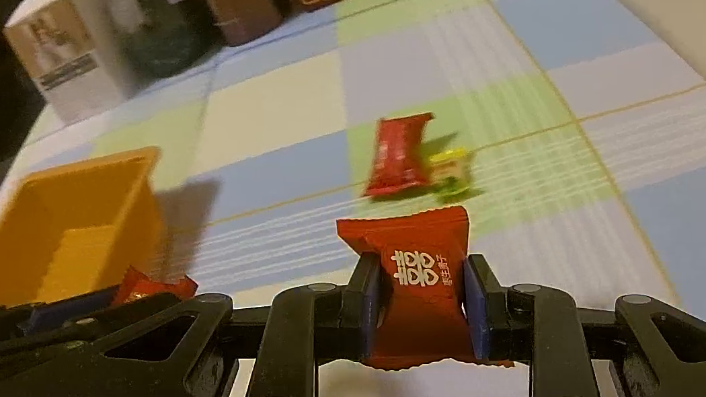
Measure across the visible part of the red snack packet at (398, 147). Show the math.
Actual size ≈ 5.5 cm
Endpoints: (396, 192), (400, 118)
Size in pixels = √((400 − 396)² + (192 − 118)²) = 74 px
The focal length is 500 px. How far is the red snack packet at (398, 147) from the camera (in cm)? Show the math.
Distance from the camera = focal length × actual size / size in pixels = 500 × 5.5 / 74 = 37.2 cm
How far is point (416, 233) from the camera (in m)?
0.145
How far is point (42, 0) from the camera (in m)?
0.513
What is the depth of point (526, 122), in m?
0.378
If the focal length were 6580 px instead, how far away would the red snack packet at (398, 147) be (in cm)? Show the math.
Distance from the camera = focal length × actual size / size in pixels = 6580 × 5.5 / 74 = 489.1 cm
